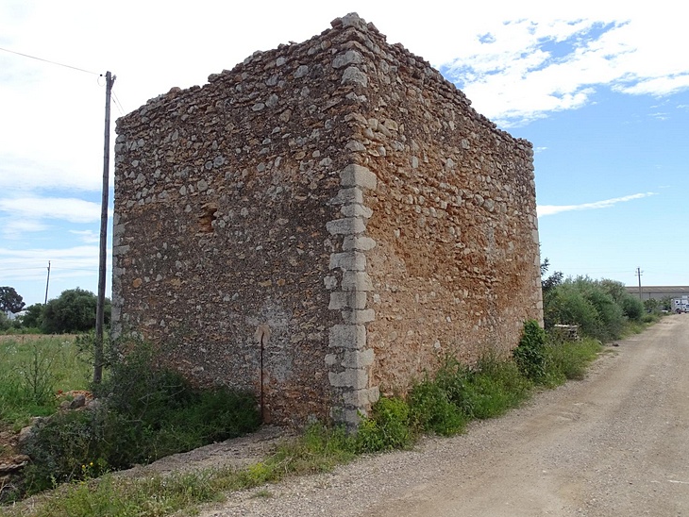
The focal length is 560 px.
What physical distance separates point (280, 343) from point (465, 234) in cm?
363

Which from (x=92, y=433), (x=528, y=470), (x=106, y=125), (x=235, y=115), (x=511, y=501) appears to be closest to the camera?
(x=511, y=501)

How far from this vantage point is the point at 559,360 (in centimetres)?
1111

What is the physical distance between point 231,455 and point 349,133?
3878 millimetres

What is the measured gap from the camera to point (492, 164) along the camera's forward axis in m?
10.0

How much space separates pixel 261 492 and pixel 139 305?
507 centimetres

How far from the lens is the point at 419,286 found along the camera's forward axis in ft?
25.3

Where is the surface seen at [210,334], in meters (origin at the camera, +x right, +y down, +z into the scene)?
(-1.88, 1.07, 7.91)

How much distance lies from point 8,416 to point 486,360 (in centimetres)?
700

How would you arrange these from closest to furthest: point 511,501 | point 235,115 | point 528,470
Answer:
point 511,501
point 528,470
point 235,115

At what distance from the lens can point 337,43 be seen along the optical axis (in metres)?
6.92

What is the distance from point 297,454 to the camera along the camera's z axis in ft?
18.7

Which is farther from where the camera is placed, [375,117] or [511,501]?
[375,117]

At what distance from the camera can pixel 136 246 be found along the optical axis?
911cm

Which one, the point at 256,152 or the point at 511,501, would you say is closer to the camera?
the point at 511,501

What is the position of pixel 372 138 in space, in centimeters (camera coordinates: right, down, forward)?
(35, -150, 695)

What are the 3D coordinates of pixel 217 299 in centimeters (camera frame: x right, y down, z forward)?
(-178, 57, 786)

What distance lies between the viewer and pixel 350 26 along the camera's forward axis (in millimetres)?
6822

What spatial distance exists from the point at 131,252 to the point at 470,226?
5555 mm

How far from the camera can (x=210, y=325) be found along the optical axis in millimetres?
7924

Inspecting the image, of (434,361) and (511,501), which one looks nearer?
(511,501)

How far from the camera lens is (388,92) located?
7.36m

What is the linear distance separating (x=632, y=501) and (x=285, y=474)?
3020mm
